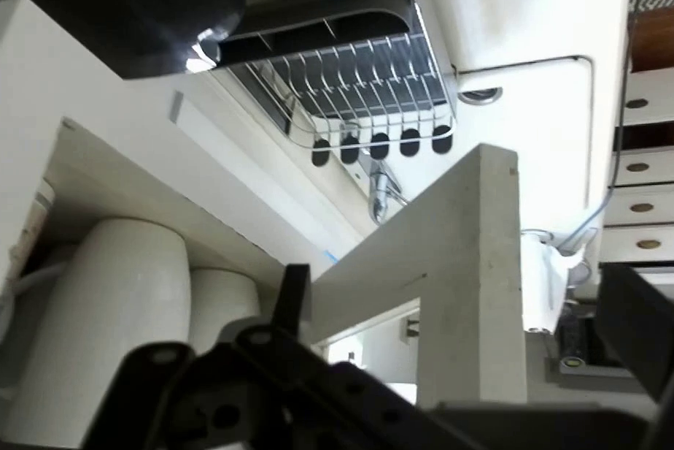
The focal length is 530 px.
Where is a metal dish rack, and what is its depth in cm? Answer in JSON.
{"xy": [356, 93], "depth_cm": 87.2}
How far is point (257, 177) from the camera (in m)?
0.919
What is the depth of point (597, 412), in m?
0.095
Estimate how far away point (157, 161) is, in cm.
33.0
